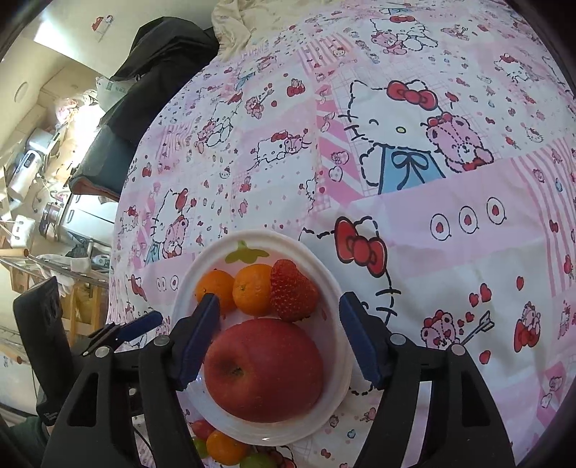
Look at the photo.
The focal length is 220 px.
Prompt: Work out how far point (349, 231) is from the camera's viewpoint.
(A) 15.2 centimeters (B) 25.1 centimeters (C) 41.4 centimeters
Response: A

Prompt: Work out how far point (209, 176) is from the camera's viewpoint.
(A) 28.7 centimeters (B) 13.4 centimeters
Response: A

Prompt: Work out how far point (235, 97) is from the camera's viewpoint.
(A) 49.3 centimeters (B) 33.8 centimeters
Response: B

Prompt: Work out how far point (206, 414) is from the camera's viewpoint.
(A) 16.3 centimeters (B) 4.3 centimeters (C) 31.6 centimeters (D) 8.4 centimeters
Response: A

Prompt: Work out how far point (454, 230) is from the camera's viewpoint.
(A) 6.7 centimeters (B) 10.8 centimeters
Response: B

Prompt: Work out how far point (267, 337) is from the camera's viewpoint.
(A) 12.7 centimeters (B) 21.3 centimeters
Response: A

